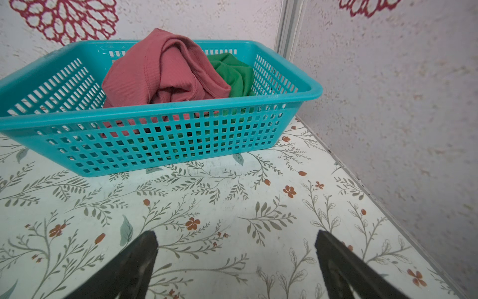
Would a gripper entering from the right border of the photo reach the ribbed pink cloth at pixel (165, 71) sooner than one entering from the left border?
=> no
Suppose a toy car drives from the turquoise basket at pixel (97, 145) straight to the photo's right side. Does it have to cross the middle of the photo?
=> yes
